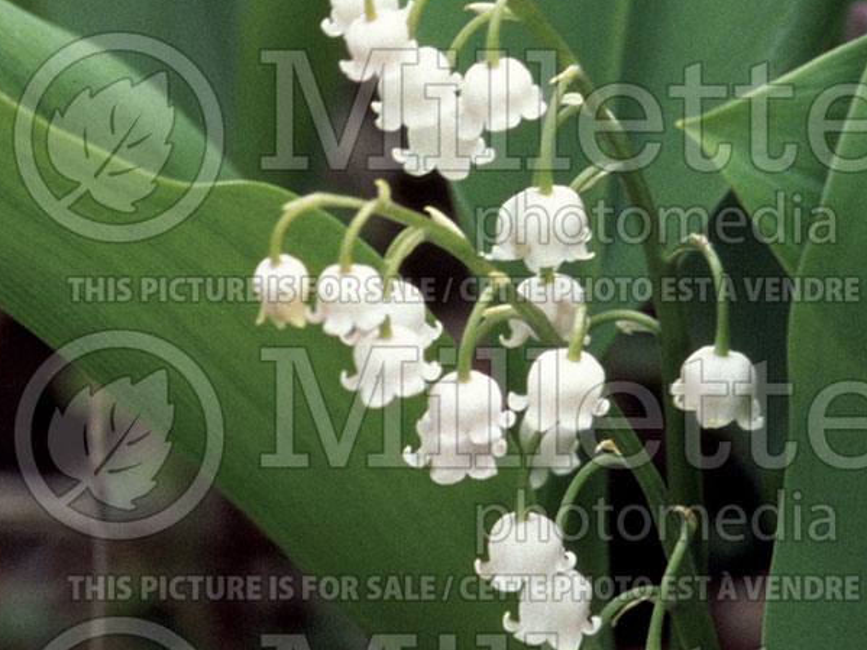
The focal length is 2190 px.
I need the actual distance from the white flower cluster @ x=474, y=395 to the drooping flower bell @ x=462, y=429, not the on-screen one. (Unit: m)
Around 0.003 meters

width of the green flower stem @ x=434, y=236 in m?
Around 0.002 meters

